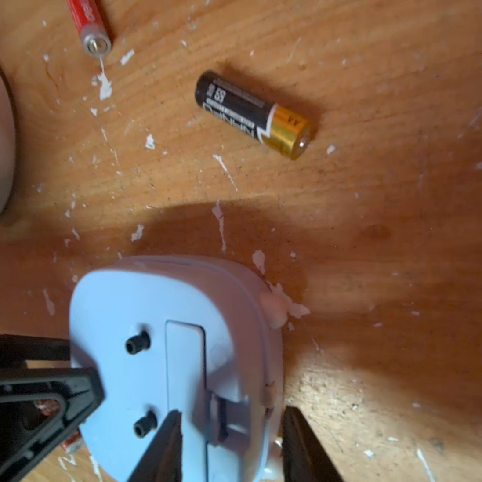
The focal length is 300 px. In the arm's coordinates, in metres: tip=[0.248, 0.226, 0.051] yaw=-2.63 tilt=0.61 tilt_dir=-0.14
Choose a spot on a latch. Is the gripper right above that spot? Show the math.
Latch: pixel (225, 418)
Spot straight below the gripper: (240, 422)
Gap right in the picture ≈ -0.005 m
Gap up in the picture ≈ -0.001 m
Picture right, in the arm's axes = (cos(yaw), sin(yaw)) = (cos(-2.63), sin(-2.63)) = (-0.872, -0.490)
Picture up, in the arm's axes = (-sin(yaw), cos(yaw)) = (0.490, -0.872)
Move = gap right × picture right + gap up × picture up = -0.005 × (-0.872, -0.490) + (-0.001) × (0.490, -0.872) = (0.004, 0.003) m
Goal = tip + move = (0.248, 0.226) + (0.004, 0.003) = (0.252, 0.229) m
Length of the move = √(0.004² + 0.003²) = 0.005 m
Lined up (within 0.02 m)? 0.005 < 0.02, so yes
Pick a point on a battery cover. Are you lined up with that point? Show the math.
Battery cover: pixel (185, 360)
Spot straight below the gripper: (240, 422)
Gap right in the picture ≈ -0.019 m
Gap up in the picture ≈ 0.017 m
Picture right, in the arm's axes = (cos(yaw), sin(yaw)) = (cos(-2.63), sin(-2.63)) = (-0.872, -0.490)
Picture up, in the arm's axes = (-sin(yaw), cos(yaw)) = (0.490, -0.872)
Move = gap right × picture right + gap up × picture up = -0.019 × (-0.872, -0.490) + 0.017 × (0.490, -0.872) = (0.025, -0.006) m
Goal = tip + move = (0.248, 0.226) + (0.025, -0.006) = (0.273, 0.220) m
Length of the move = √(0.025² + (-0.006)²) = 0.026 m
Lined up (within 0.02 m)? 0.026 ≥ 0.02, so no
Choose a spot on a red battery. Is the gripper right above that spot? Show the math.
Red battery: pixel (91, 23)
Spot straight below the gripper: (240, 422)
Gap right in the picture ≈ -0.096 m
Gap up in the picture ≈ 0.152 m
Picture right, in the arm's axes = (cos(yaw), sin(yaw)) = (cos(-2.63), sin(-2.63)) = (-0.872, -0.490)
Picture up, in the arm's axes = (-sin(yaw), cos(yaw)) = (0.490, -0.872)
Move = gap right × picture right + gap up × picture up = -0.096 × (-0.872, -0.490) + 0.152 × (0.490, -0.872) = (0.158, -0.086) m
Goal = tip + move = (0.248, 0.226) + (0.158, -0.086) = (0.406, 0.140) m
Length of the move = √(0.158² + (-0.086)²) = 0.180 m
Lined up (within 0.02 m)? 0.180 ≥ 0.02, so no
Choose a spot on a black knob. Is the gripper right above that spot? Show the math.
Black knob: pixel (145, 428)
Spot straight below the gripper: (240, 422)
Gap right in the picture ≈ -0.034 m
Gap up in the picture ≈ -0.009 m
Picture right, in the arm's axes = (cos(yaw), sin(yaw)) = (cos(-2.63), sin(-2.63)) = (-0.872, -0.490)
Picture up, in the arm's axes = (-sin(yaw), cos(yaw)) = (0.490, -0.872)
Move = gap right × picture right + gap up × picture up = -0.034 × (-0.872, -0.490) + (-0.009) × (0.490, -0.872) = (0.025, 0.025) m
Goal = tip + move = (0.248, 0.226) + (0.025, 0.025) = (0.273, 0.251) m
Length of the move = √(0.025² + 0.025²) = 0.035 m
Lined up (within 0.02 m)? 0.035 ≥ 0.02, so no
